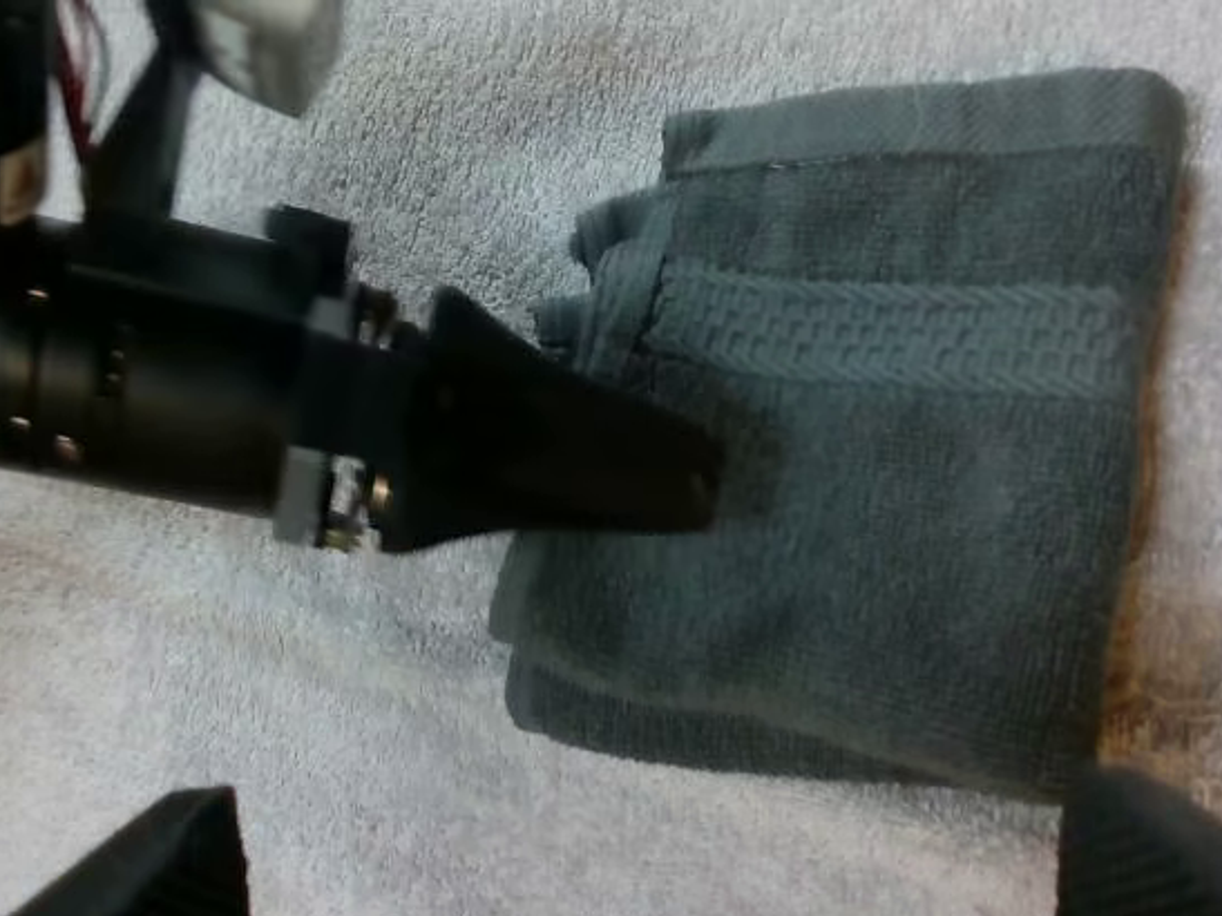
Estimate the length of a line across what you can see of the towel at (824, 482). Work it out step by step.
Real size ≈ 16.7 cm
Endpoints: (785, 729), (889, 87)
Size in the image = sqrt((889 - 785)^2 + (729 - 87)^2) = 650 px
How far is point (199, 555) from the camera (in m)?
0.447
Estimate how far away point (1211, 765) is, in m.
0.301
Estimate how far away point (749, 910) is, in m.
0.347
